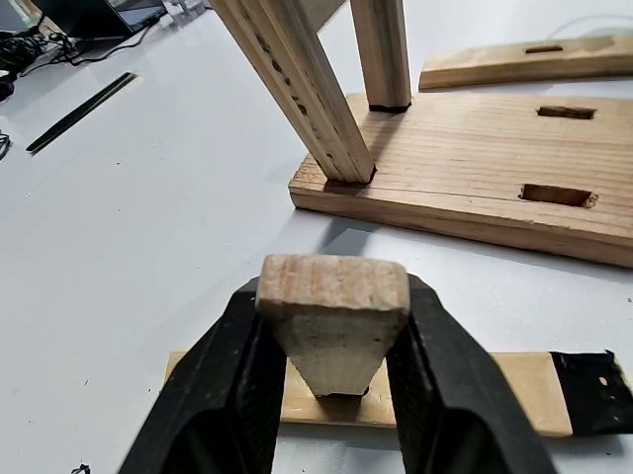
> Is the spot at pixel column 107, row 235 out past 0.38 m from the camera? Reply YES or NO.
NO
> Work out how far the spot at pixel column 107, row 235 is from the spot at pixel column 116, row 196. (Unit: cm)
5.8 cm
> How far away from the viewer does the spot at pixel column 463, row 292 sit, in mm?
173 mm
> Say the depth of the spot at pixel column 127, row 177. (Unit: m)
0.340 m
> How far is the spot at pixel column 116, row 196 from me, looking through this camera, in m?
0.322 m
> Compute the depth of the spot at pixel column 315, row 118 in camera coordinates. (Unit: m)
0.173 m
